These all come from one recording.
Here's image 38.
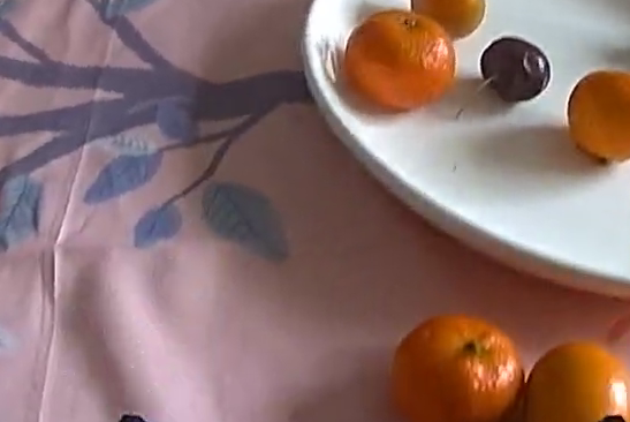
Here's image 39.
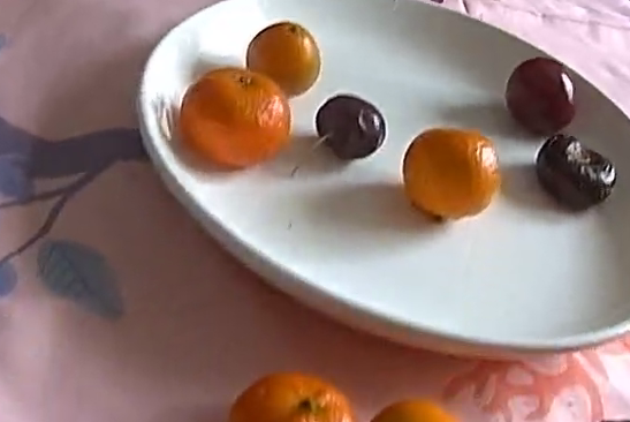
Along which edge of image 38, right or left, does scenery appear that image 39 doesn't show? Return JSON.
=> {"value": "left"}
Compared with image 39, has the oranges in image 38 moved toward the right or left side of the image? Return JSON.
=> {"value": "right"}
